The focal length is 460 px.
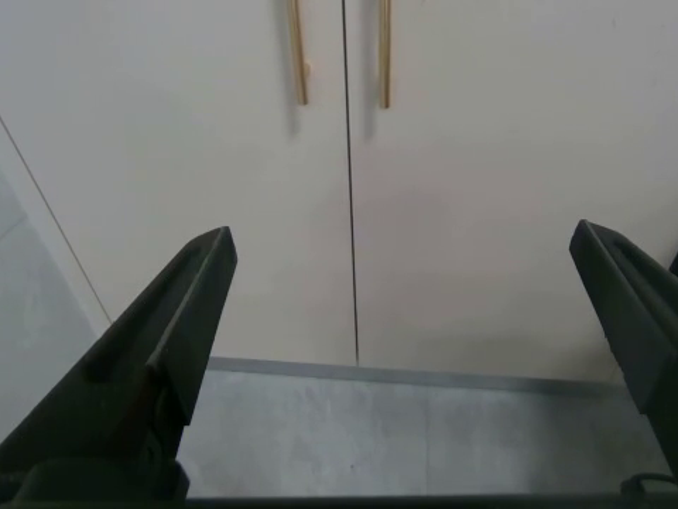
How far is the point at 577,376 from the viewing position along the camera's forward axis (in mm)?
674

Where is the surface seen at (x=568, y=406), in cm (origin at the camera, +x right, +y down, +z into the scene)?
(40.3, 26.8, 76.0)

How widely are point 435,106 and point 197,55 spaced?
24.1 cm

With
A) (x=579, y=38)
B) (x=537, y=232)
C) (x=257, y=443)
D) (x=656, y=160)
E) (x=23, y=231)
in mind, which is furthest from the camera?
(x=257, y=443)

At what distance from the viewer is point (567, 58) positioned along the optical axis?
40.2 cm

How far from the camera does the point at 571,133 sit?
0.445 m

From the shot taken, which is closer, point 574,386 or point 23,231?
point 23,231

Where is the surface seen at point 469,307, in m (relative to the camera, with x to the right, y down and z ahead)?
(0.180, 0.073, 0.614)

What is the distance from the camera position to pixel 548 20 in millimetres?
386

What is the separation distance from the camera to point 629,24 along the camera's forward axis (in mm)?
377

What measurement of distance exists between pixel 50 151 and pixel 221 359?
1.453 ft

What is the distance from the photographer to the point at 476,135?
18.15 inches

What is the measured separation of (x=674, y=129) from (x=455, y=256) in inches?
10.49

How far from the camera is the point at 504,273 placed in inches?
22.41

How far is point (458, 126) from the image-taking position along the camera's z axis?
459 mm

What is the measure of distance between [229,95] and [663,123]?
439 mm

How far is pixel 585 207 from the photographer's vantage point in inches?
19.44

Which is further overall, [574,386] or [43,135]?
[574,386]

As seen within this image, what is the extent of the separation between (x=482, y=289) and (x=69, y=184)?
54.0cm

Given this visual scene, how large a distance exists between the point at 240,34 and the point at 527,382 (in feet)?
2.297

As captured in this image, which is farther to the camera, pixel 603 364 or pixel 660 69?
pixel 603 364

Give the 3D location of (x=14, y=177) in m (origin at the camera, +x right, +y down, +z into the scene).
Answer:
(-0.404, -0.096, 0.588)

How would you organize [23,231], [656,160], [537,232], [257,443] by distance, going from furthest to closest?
[257,443] > [23,231] > [537,232] > [656,160]
